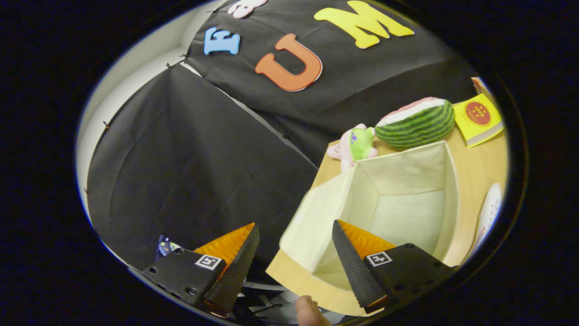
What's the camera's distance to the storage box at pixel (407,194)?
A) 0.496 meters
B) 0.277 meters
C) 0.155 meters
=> B)
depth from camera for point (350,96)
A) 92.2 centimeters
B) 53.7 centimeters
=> B)
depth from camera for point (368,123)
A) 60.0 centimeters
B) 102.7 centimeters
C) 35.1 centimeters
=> A)
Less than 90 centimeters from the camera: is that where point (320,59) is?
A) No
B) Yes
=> B)
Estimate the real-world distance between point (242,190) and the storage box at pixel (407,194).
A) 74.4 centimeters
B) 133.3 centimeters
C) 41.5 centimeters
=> A)
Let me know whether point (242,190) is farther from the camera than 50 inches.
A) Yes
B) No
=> B)
